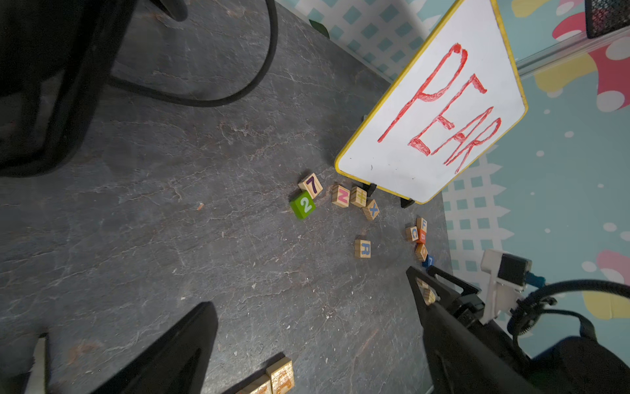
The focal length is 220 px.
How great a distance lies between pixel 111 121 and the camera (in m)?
0.211

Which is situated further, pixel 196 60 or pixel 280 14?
pixel 280 14

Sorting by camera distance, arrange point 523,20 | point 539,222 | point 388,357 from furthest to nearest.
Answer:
point 539,222, point 523,20, point 388,357

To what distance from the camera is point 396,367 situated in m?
0.432

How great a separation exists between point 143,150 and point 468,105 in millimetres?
469

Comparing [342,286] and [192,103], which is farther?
[342,286]

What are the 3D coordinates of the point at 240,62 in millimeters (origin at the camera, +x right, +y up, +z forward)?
(-109, 171, 312)

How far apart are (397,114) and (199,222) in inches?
11.85

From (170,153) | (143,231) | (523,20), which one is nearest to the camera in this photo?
(143,231)

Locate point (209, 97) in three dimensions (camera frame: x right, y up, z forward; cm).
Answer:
(-13.6, 11.1, 27.6)

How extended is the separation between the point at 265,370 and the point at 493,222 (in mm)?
711

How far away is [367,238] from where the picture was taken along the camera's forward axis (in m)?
0.435

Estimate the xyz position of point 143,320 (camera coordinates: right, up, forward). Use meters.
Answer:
(-0.162, -0.113, 0.204)

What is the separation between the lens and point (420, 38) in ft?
1.718

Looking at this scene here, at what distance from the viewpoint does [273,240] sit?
0.992 feet

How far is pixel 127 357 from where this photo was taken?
194 mm

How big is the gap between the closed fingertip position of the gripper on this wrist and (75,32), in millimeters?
197

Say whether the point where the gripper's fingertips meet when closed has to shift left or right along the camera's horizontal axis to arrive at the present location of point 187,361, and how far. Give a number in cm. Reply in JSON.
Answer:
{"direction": "left", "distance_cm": 4.9}

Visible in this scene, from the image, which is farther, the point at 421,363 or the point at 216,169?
the point at 421,363

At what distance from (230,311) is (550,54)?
2.963ft

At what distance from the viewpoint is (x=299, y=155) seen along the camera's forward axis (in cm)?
35.5

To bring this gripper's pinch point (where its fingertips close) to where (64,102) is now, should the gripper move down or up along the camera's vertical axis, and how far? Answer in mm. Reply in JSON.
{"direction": "up", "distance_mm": 104}

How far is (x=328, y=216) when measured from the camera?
37.6 centimetres

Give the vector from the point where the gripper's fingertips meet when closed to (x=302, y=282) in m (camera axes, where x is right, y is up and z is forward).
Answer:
(-0.023, -0.074, 0.227)

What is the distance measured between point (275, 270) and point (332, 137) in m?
0.241

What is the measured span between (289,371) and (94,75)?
328 millimetres

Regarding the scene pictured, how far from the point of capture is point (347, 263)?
388 millimetres
